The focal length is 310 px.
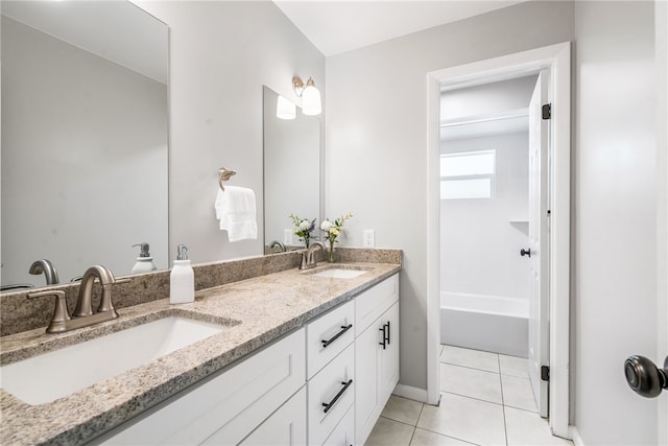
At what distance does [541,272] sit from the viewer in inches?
70.4

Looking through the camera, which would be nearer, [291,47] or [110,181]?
[110,181]

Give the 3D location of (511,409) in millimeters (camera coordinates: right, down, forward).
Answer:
(1090, 1144, 1877)

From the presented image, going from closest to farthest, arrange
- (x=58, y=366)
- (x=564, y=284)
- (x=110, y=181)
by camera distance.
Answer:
(x=58, y=366) → (x=110, y=181) → (x=564, y=284)

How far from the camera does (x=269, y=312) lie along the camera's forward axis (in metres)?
0.95

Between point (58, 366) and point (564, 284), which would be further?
point (564, 284)

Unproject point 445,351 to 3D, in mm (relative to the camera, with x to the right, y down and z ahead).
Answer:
(988, 1141, 2723)

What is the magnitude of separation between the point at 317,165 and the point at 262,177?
638mm

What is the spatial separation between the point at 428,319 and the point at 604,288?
0.96 m

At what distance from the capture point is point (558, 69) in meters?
1.66

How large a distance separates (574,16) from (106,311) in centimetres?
248

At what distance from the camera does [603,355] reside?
1231mm

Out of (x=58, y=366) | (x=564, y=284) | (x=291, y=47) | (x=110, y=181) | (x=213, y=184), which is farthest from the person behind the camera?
(x=291, y=47)

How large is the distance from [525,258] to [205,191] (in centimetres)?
334

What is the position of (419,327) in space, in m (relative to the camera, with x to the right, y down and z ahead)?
(0.56, 0.68, 2.01)

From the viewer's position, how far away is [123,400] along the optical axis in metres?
0.49

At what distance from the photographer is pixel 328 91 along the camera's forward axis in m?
2.33

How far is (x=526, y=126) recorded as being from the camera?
312 cm

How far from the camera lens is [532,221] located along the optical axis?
6.87 feet

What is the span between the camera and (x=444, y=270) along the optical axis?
368 cm

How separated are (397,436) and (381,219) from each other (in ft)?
4.15

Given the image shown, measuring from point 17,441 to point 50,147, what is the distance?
80cm

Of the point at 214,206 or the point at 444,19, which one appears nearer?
the point at 214,206
